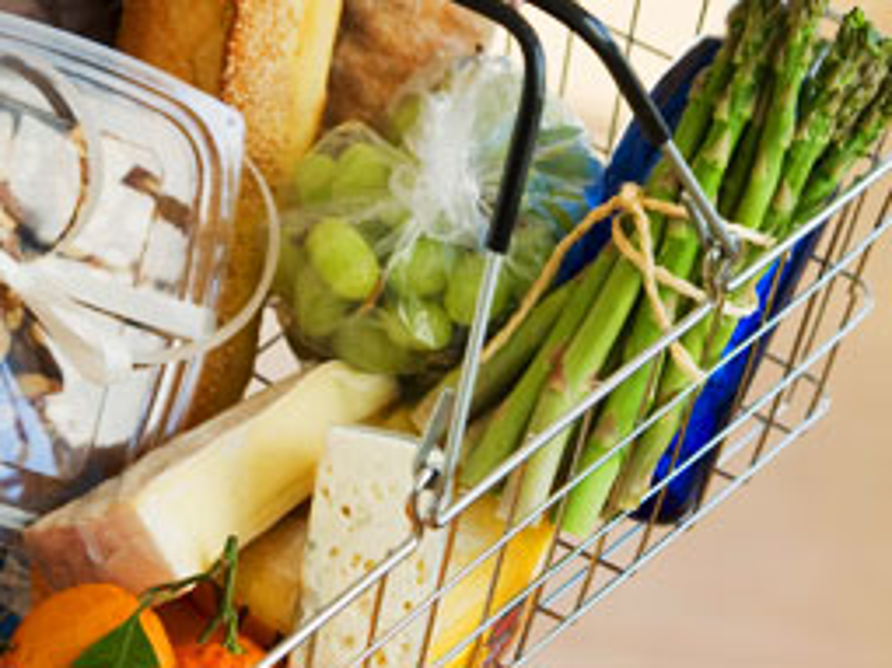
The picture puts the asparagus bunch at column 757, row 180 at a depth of 997 mm.
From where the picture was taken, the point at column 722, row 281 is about 980 mm away.
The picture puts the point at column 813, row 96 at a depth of 1003 mm.
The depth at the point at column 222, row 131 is 1095 mm.
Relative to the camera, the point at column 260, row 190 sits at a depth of 1126 mm.
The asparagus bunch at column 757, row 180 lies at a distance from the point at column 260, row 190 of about 205 mm.
